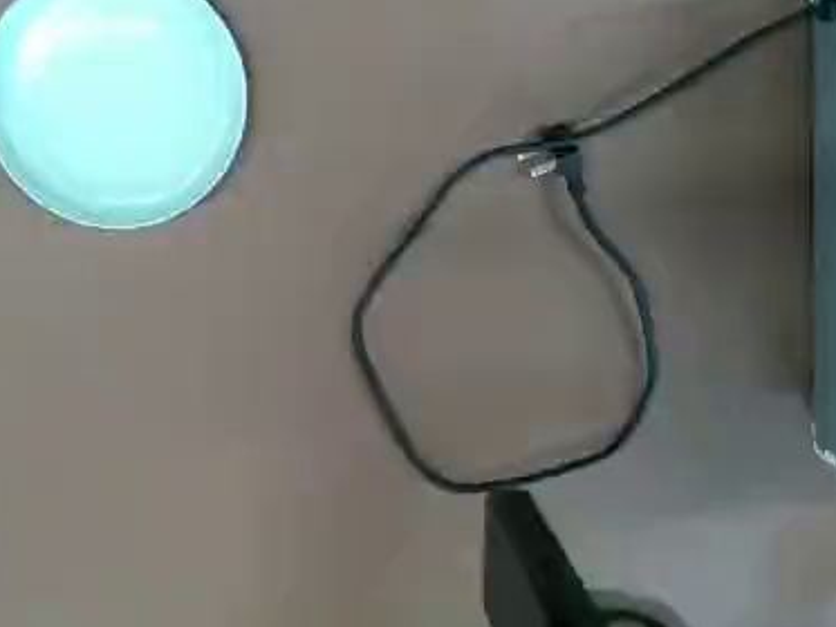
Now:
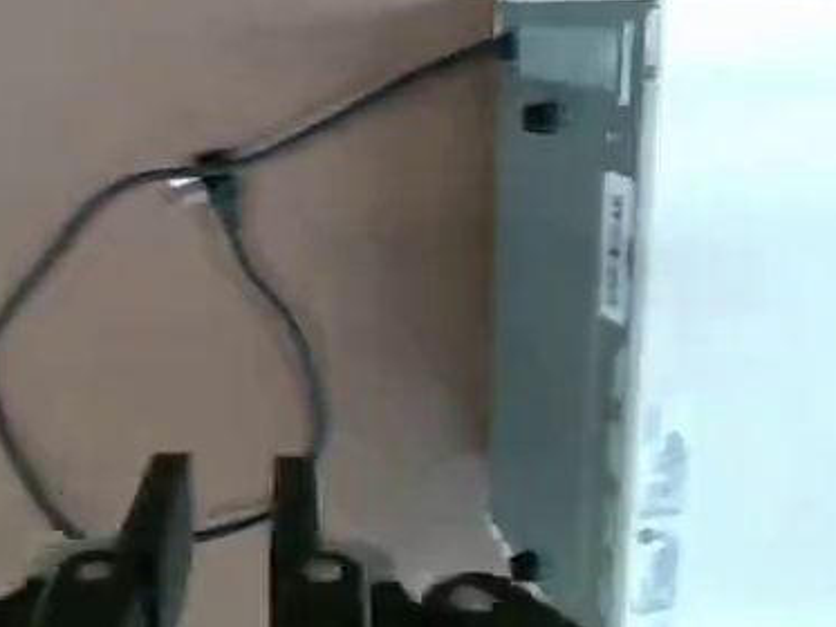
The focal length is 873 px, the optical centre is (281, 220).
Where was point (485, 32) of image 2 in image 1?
[799, 2]
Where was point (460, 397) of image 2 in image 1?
[781, 339]
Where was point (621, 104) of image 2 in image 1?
out of view
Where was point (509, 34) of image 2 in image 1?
[829, 0]
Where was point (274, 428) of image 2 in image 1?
[610, 377]
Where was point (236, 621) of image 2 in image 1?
[577, 556]
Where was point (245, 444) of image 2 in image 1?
[583, 393]
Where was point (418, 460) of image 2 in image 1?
[742, 400]
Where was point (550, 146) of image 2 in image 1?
out of view
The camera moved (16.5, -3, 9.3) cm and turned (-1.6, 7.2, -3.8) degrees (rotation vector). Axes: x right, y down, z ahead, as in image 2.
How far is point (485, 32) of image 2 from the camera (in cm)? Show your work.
In image 1: (799, 2)
Lens distortion: small
With the camera's turn undone = (799, 2) rotated by (1.6, -7.2, 3.8) degrees = (676, 20)
Parallax in x = 676 − 485 = 191 px
Pixels from centre = 676 − 281 = 395 px
Depth = (focal length × move right − pixels from centre × move ahead) / parallax = (873 × 16.5 − 395 × 9.3) / 191 = (14404.5 − 3673.5) / 191 = 10731 / 191 = 56.2 cm
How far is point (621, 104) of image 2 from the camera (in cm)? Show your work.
In image 1: out of view, so can't triangulate
Depth ≈ 38.1 cm
